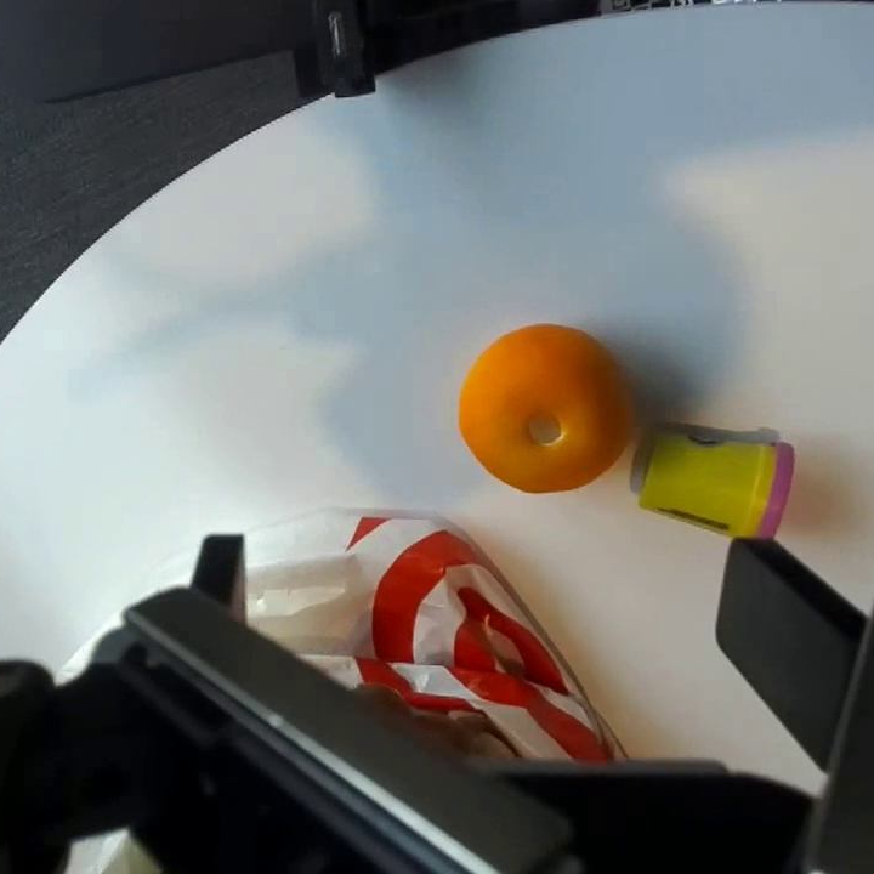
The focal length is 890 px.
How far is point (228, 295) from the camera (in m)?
0.461
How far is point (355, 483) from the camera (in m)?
0.469
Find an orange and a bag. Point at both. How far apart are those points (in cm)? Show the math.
Orange: at (546, 407), depth ≈ 38.2 cm
Bag: at (430, 594), depth ≈ 41.5 cm
Gap in the image plane ≈ 9.7 cm
Depth gap = 41.5 - 38.2 = 3.3 cm
Straight-line distance = √(gap in the image plane² + depth gap²) = √(9.7² + 3.3²) = 10.2 cm
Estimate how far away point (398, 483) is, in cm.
46.3
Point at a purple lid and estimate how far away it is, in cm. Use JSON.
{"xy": [779, 491], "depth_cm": 36.4}
